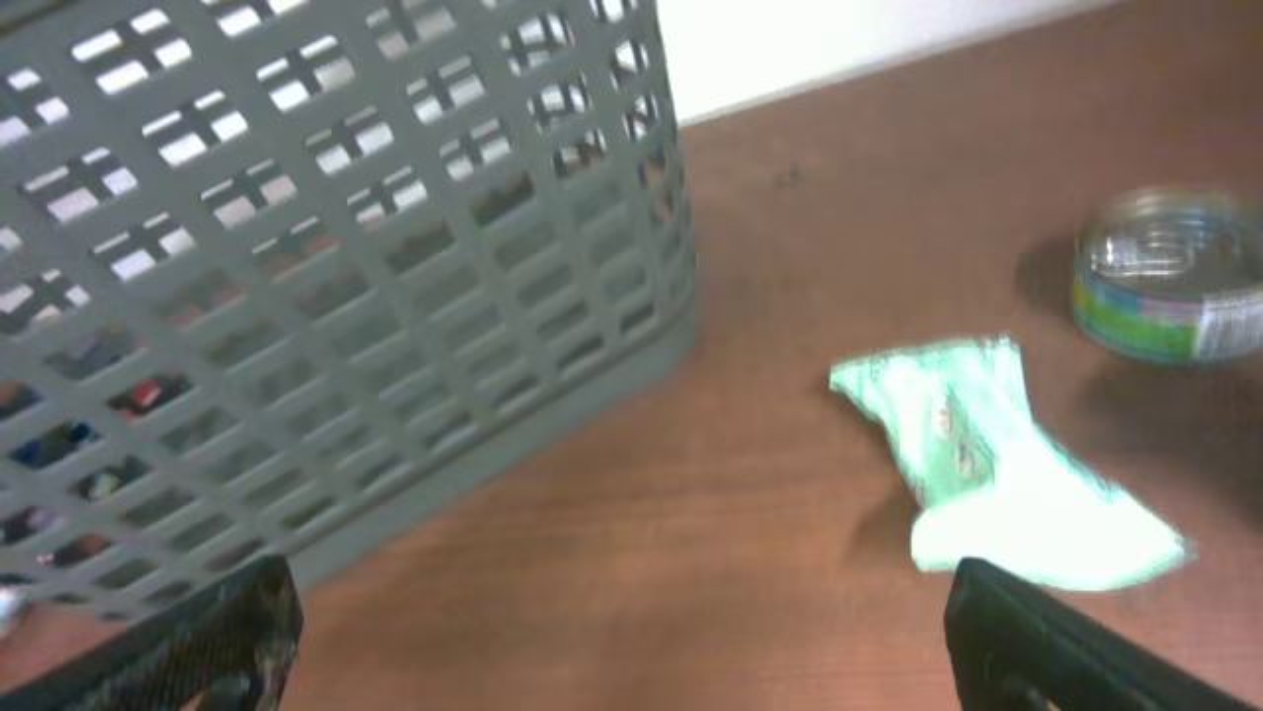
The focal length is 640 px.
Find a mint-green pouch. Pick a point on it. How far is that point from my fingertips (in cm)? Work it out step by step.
Where the fingertips would meet: at (624, 588), depth ≈ 9.5 cm
Mint-green pouch: at (1023, 512), depth ≈ 20.4 cm
Forward = object depth - fingertip depth = 20.4 - 9.5 = 10.9 cm
Right of the fingertips ≈ 12.8 cm
Down from the fingertips ≈ 1.6 cm
Straight-line distance = √(forward² + right² + down²) = √(10.9² + 12.8² + 1.6²) = 16.9 cm
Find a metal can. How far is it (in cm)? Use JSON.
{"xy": [1169, 249], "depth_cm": 27.2}
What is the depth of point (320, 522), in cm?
30.5
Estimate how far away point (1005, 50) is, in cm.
49.7
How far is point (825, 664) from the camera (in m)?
0.23
